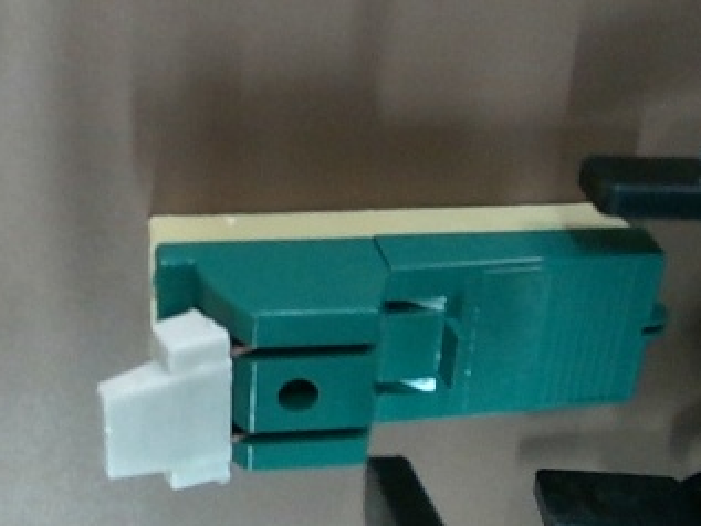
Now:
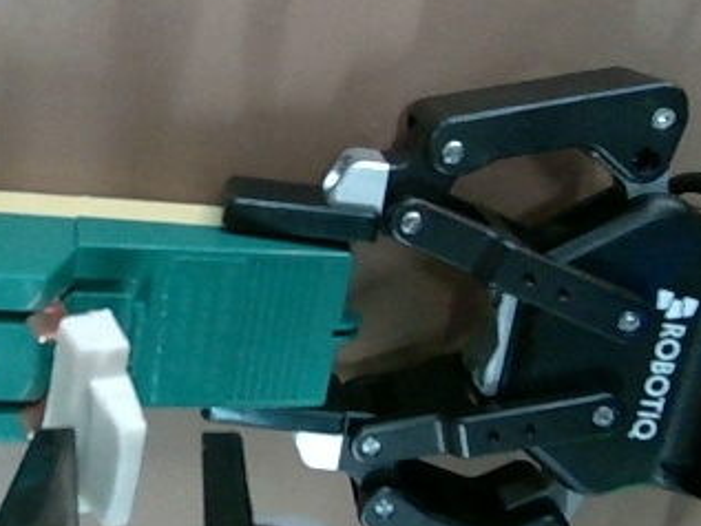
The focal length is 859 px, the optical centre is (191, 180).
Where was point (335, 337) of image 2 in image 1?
[643, 334]
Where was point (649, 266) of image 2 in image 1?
out of view
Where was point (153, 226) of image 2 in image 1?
[451, 239]
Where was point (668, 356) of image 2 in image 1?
out of view
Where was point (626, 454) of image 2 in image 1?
out of view
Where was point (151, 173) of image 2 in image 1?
[431, 181]
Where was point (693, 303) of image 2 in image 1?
out of view
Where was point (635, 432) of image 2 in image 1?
out of view
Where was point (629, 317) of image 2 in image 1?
out of view
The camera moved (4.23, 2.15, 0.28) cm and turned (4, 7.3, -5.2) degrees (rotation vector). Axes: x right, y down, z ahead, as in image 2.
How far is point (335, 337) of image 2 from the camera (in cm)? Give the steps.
Match in image 1: (643, 334)
Lens distortion: small
Without the rotation = (643, 334) rotated by (-4, -7.3, 5.2) degrees = (500, 421)
Disparity in x = 500 − 335 = 165 px
Pixels from centre = 500 − 191 = 309 px
Depth = (focal length × move right − pixels from centre × move ahead) ÷ disparity = (859 × 4.23 − 309 × 0.28) ÷ 165 = (3633.57 − 86.52) ÷ 165 = 3547.05 ÷ 165 = 21.5 cm
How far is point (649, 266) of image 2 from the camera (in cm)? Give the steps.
Match in image 1: out of view, so can't triangulate
Estimated depth ≈ 20.3 cm
